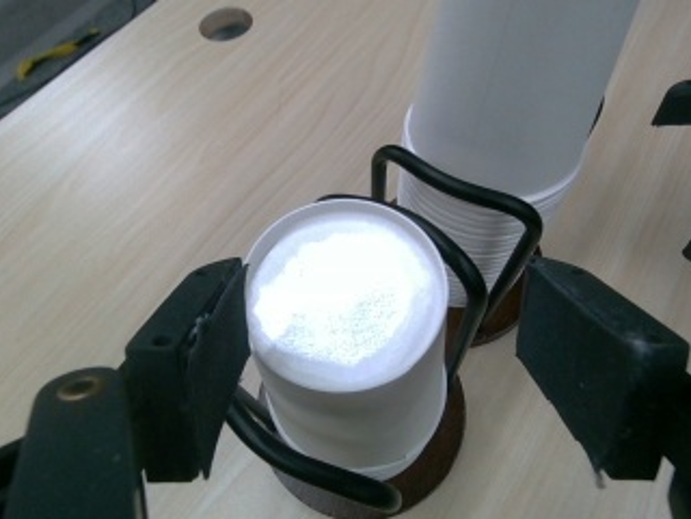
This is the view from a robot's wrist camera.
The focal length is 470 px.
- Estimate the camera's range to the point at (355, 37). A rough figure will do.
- 0.40 meters
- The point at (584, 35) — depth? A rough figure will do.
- 0.13 meters
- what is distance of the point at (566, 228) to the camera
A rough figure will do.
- 0.30 meters
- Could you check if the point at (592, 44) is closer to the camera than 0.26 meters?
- yes
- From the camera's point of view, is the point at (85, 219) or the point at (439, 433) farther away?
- the point at (85, 219)
